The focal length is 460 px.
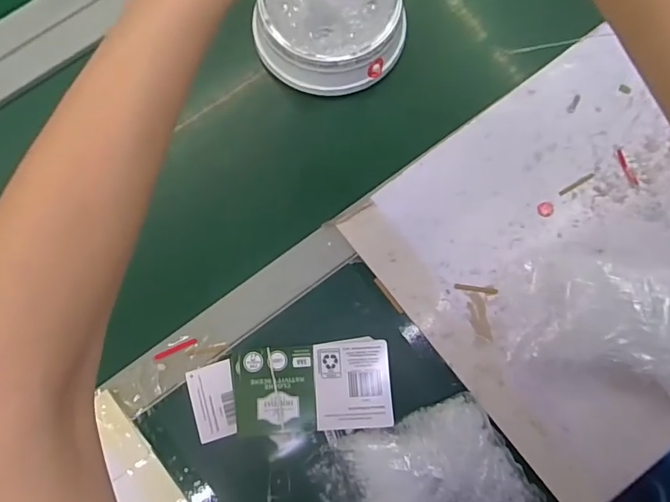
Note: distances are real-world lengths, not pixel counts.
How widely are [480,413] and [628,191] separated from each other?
0.869 ft

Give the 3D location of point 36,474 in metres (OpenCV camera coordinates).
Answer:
(-0.115, 0.086, 0.169)

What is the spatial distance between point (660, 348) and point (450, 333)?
164mm

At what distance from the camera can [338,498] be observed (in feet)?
1.209

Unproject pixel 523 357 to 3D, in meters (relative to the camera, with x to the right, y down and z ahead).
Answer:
(0.149, 0.085, 0.364)

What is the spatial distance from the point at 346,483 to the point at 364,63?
0.381 meters

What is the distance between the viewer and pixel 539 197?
0.450m

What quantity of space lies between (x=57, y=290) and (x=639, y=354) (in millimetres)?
413

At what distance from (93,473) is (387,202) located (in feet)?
1.084

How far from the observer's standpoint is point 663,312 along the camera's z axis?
0.389 m

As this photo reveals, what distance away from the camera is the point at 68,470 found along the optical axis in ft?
0.588

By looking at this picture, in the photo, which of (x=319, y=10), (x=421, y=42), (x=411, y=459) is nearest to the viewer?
(x=411, y=459)

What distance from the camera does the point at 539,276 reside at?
1.301 ft

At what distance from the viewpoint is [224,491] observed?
0.374m

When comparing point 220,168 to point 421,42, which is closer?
point 220,168

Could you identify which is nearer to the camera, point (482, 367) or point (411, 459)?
point (411, 459)

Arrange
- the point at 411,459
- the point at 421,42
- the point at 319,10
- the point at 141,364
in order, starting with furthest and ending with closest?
1. the point at 421,42
2. the point at 319,10
3. the point at 141,364
4. the point at 411,459

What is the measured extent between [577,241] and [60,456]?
0.435m

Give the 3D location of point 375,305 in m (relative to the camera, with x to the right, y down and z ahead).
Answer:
(0.037, 0.051, 0.420)

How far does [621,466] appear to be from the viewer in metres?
0.382

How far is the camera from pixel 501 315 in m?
0.418

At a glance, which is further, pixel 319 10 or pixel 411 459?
pixel 319 10

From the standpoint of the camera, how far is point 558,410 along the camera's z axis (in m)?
0.393
